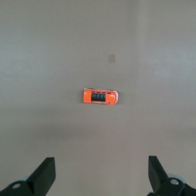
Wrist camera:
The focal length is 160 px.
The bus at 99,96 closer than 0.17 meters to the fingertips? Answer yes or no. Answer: No.
